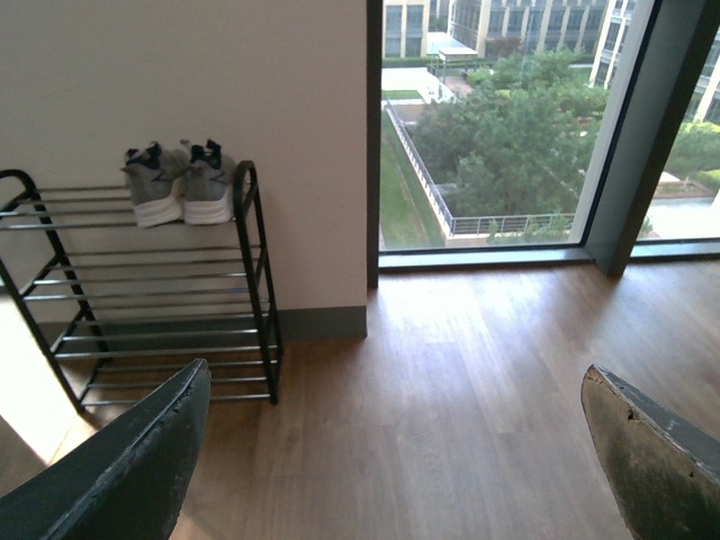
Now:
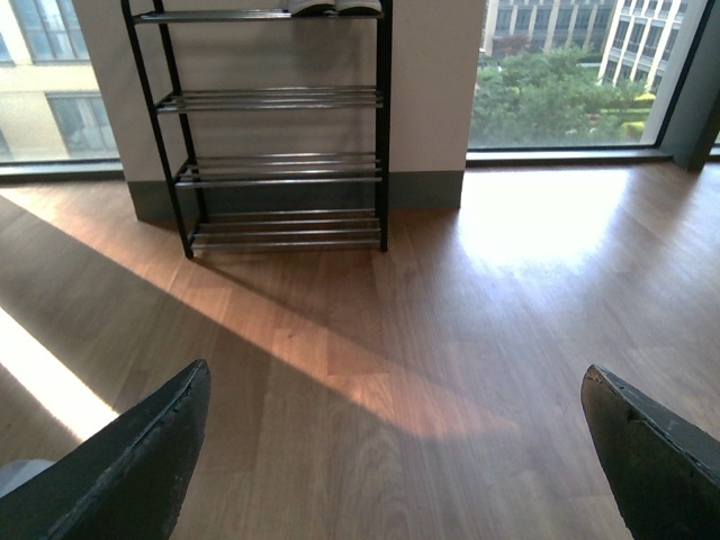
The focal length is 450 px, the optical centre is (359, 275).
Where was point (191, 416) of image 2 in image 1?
on the gripper
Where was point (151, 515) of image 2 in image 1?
on the gripper
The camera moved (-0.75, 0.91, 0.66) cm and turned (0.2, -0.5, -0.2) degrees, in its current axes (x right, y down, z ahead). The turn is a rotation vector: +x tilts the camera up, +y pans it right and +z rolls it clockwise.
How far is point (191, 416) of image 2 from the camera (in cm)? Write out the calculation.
In image 1: it moves with the camera, so can't triangulate
Estimated depth ≈ 8.7 cm
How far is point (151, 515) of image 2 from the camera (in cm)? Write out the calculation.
In image 1: it moves with the camera, so can't triangulate
Estimated depth ≈ 7.6 cm
